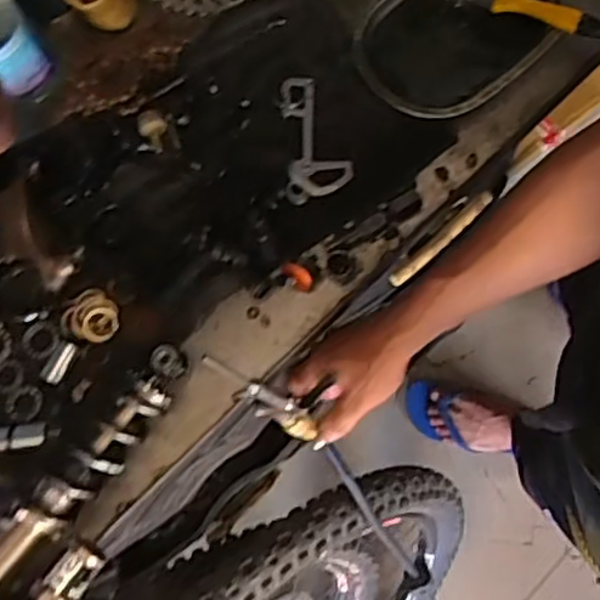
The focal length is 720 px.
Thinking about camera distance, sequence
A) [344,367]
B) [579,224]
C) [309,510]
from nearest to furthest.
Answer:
[579,224], [344,367], [309,510]

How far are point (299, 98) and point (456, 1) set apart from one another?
18.6cm

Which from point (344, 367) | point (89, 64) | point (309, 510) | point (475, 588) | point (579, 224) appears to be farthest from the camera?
point (475, 588)

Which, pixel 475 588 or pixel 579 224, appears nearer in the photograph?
pixel 579 224

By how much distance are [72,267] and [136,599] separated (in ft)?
1.35

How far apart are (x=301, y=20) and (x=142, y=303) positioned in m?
0.31

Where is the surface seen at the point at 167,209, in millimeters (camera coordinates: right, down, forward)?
(-121, -86, 669)

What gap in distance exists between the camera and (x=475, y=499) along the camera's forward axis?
1.41 m

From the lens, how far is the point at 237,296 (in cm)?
64.7

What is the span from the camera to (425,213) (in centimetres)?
63.9

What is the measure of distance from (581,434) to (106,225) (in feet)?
1.45

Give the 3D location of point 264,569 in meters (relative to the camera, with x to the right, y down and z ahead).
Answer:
(-0.033, 0.277, 0.839)

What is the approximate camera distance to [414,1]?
67.7cm

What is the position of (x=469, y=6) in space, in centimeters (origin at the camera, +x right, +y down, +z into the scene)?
(16.7, -28.8, 65.7)

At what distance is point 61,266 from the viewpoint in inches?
25.21

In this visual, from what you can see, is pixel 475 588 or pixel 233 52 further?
pixel 475 588

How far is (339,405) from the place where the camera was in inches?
25.17

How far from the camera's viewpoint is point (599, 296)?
0.62m

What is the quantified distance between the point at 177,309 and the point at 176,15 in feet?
0.97

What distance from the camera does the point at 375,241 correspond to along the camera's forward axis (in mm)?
638

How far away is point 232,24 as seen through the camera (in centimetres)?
69.5

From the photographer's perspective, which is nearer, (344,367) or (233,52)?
(344,367)

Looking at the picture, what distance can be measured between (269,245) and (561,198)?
0.26 meters
